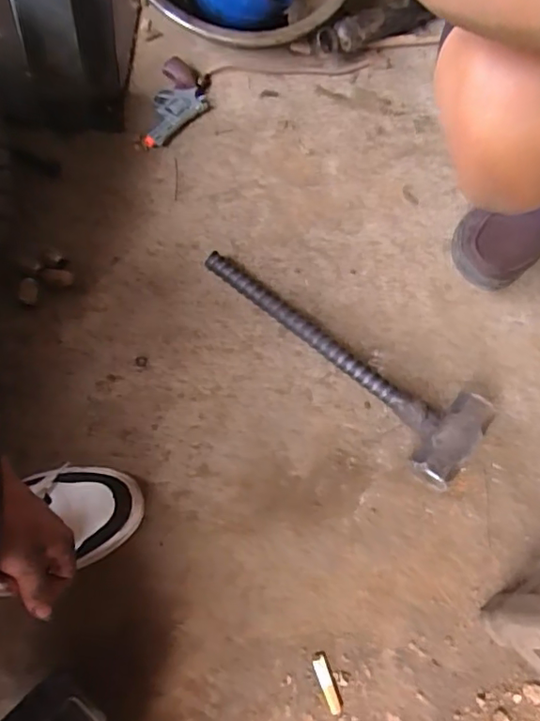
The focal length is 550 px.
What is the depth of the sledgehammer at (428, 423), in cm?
65.4
